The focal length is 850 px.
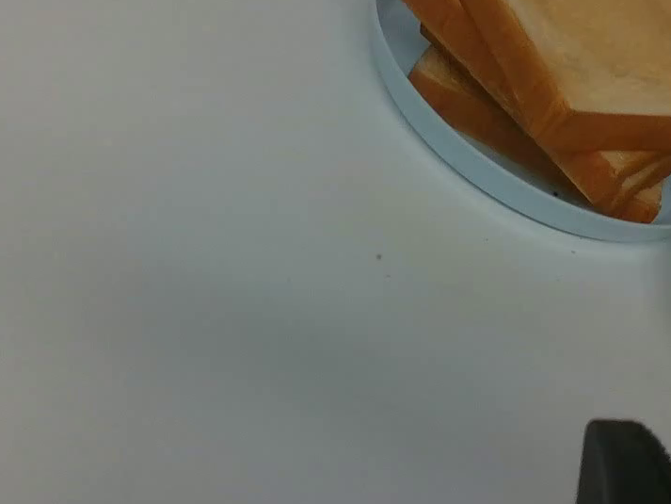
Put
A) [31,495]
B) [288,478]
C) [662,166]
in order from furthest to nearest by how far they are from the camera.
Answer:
1. [662,166]
2. [288,478]
3. [31,495]

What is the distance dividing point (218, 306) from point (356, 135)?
0.349 feet

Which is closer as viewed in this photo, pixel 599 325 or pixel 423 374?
pixel 423 374

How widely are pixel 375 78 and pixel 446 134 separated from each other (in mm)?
52

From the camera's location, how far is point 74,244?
25.0cm

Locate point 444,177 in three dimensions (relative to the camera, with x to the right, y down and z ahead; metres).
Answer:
(0.043, -0.029, 0.332)

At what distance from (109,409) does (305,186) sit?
0.112 m

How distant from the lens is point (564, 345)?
29.6 centimetres

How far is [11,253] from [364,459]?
0.113m

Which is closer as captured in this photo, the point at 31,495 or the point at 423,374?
the point at 31,495

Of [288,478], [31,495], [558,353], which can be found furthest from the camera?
[558,353]

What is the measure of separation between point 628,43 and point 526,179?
0.065m

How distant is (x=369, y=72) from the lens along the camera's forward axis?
0.359 metres

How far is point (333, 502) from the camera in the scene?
22.6cm

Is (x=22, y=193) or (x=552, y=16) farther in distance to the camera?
(x=552, y=16)

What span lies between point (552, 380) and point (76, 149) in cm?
17.2

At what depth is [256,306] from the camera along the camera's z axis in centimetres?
25.9

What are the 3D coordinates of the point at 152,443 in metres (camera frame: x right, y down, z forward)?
(-0.046, 0.049, 0.219)

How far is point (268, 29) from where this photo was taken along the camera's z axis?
35.3 centimetres

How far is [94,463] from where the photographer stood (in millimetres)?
211

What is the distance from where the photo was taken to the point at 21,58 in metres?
0.291

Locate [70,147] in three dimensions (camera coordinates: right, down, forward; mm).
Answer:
(-83, -33, 273)

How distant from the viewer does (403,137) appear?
0.339 m
